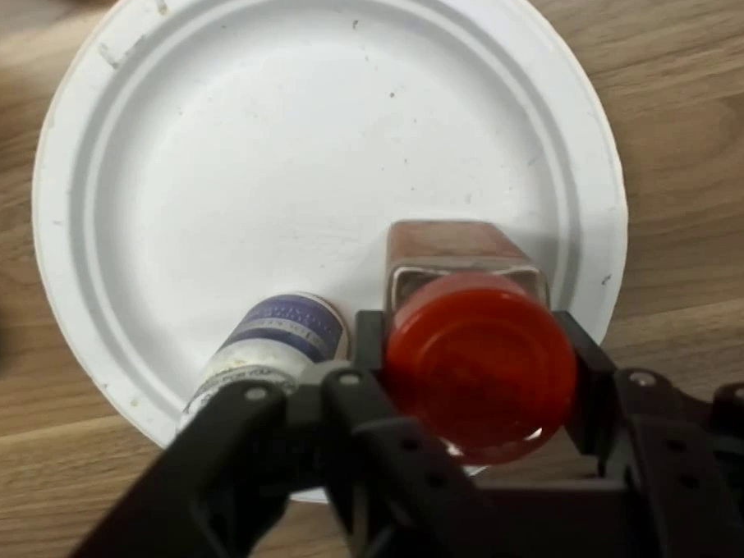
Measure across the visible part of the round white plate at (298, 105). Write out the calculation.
Physical size: about 20.8 cm
Edge pixels: (35, 238), (597, 100)
Size in pixels = sqrt((597 - 35)^2 + (238 - 100)^2) = 579 px
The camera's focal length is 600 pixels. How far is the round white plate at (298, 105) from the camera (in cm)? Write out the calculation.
Depth = focal length * physical size / size in pixels = 600 * 20.8 / 579 = 21.6 cm
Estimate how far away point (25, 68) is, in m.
0.23
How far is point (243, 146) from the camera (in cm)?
23.3
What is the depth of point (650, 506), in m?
0.08
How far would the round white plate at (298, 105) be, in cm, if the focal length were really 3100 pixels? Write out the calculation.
Depth = focal length * physical size / size in pixels = 3100 * 20.8 / 579 = 111.4 cm
